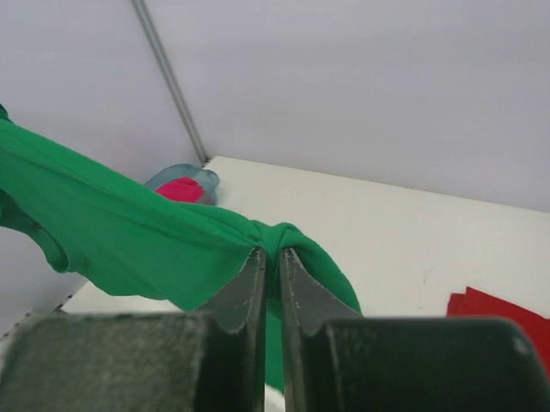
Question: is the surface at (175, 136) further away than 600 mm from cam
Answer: yes

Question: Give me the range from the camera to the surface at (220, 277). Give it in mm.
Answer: roughly 172 mm

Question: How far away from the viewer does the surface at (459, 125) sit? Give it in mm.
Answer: roughly 762 mm

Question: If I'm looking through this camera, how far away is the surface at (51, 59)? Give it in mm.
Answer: roughly 787 mm

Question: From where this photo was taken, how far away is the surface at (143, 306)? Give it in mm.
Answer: roughly 827 mm

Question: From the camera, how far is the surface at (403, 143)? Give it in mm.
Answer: roughly 865 mm

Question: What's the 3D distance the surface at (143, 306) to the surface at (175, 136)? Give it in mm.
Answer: roughly 625 mm

